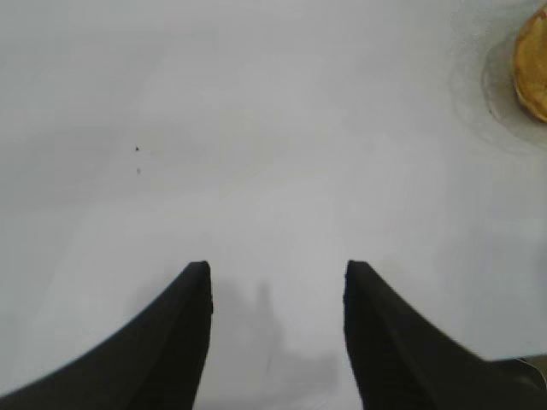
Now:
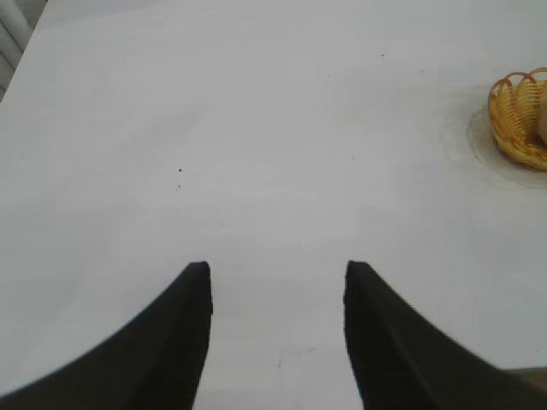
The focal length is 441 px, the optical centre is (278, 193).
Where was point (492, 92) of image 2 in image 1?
[523, 32]
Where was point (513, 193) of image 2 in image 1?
[526, 159]
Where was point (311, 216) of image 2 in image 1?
[300, 197]
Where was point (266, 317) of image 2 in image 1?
[254, 318]
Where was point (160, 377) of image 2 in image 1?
on the gripper
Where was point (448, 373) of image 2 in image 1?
on the gripper
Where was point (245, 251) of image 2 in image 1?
[229, 243]
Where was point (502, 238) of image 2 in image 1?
[507, 216]
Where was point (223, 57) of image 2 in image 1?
out of view
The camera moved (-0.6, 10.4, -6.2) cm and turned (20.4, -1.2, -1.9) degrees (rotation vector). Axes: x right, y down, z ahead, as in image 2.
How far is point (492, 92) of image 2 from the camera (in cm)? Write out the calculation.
Match in image 1: (523, 32)
Lens distortion: small
Without the rotation = (523, 32) rotated by (-20.4, 1.2, 1.9) degrees = (523, 203)
Disparity in y = 203 - 92 = 111 px
Pixels from centre = 203 - 193 = 10 px
Depth = (focal length × move down - pixels from centre × move ahead) / disparity = (441 × 10.4 - 10 × (-6.2)) / 111 = (4586.4 - (-62)) / 111 = 4648.4 / 111 = 41.9 cm
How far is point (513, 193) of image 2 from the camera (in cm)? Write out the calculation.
Match in image 1: (526, 159)
Lens distortion: small
Without the rotation = (526, 159) rotated by (-20.4, 1.2, 1.9) degrees = (547, 329)
Disparity in y = 329 - 193 = 136 px
Pixels from centre = 329 - 193 = 136 px
Depth = (focal length × move down - pixels from centre × move ahead) / disparity = (441 × 10.4 - 136 × (-6.2)) / 136 = (4586.4 - (-843.2)) / 136 = 5429.6 / 136 = 39.9 cm
